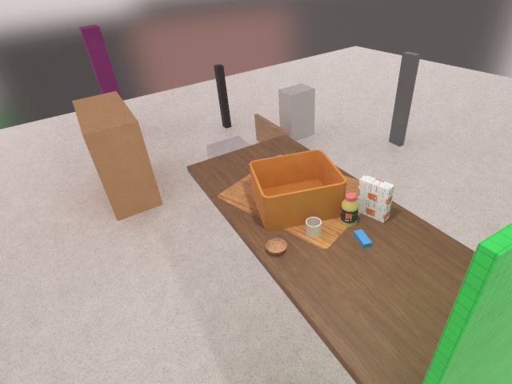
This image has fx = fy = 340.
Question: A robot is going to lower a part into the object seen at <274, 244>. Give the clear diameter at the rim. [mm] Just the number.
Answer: 58

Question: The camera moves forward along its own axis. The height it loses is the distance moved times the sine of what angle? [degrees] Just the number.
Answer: 35

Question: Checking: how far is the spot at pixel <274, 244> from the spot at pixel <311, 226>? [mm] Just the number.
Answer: 136

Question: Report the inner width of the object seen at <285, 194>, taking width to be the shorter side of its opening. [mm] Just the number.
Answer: 218

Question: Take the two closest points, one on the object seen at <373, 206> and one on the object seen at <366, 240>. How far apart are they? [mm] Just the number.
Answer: 79

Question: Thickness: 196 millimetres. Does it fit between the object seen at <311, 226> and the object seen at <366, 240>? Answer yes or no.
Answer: no

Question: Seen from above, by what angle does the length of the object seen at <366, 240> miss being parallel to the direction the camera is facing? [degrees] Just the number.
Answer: 10

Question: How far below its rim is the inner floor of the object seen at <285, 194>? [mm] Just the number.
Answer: 121

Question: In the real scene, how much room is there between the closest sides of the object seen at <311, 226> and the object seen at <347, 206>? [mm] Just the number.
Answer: 73

